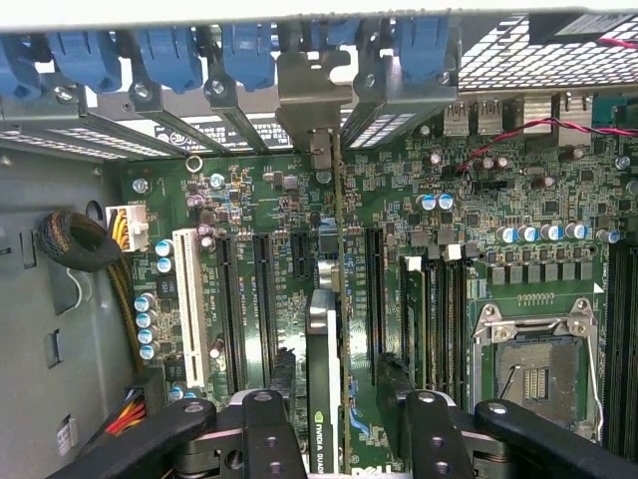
Measured from the camera, point column 56, row 287 is 16.5cm away.
From the viewpoint of this photo, point column 454, row 197 is 22.0cm away.
The camera is separated from point column 415, row 301 by 20.7cm.
Judging by eye, point column 450, row 62 is 10.5cm from the camera.
